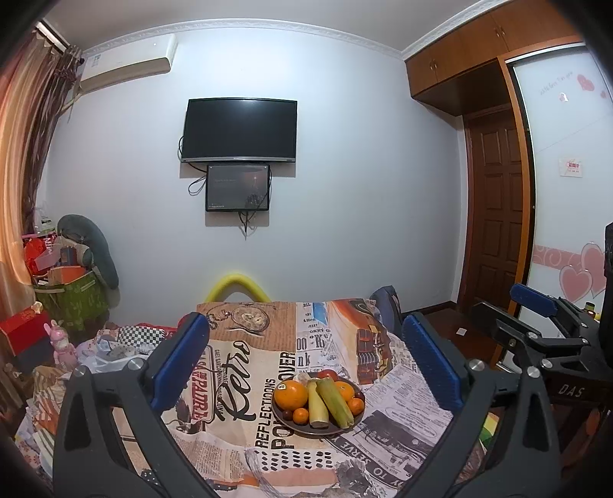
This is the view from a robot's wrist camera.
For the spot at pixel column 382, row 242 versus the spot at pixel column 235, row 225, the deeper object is the spot at pixel column 382, row 242.
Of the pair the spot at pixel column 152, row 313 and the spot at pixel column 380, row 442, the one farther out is the spot at pixel column 152, row 313.
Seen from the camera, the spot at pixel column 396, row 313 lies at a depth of 5.2 feet.
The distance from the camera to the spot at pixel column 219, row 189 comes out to 4.3 feet.
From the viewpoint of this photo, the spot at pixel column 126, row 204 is 4.0 feet away.
